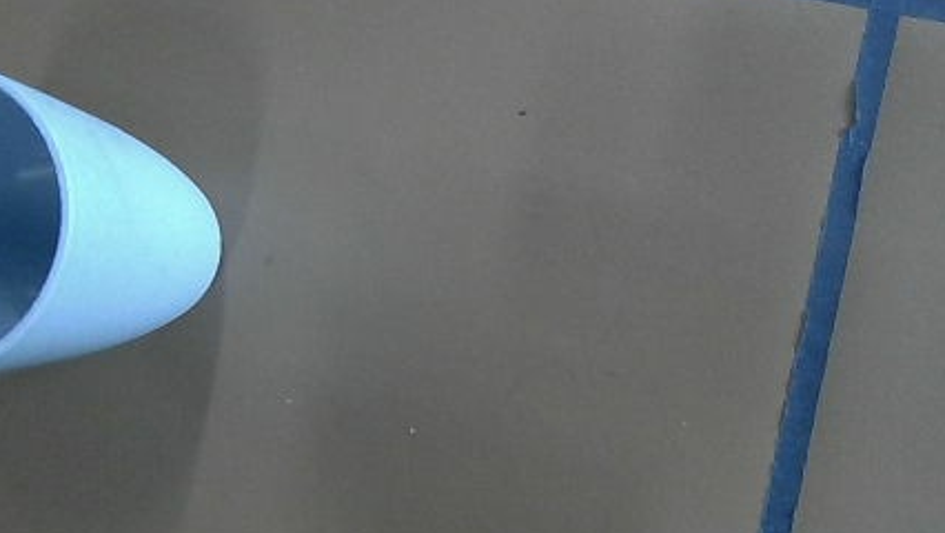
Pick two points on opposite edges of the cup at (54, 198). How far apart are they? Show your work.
Real size ≈ 6.6 cm
Endpoints: (54, 98), (54, 358)
Size in pixels = 358 - 98 = 260 px
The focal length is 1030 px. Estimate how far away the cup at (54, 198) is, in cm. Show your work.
Distance = focal length × real size / size in pixels = 1030 × 6.6 / 260 = 26.1 cm
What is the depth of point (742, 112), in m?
0.334
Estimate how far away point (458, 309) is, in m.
0.339
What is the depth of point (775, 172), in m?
0.332
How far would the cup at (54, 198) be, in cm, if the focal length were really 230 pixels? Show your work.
Distance = focal length × real size / size in pixels = 230 × 6.6 / 260 = 5.8 cm
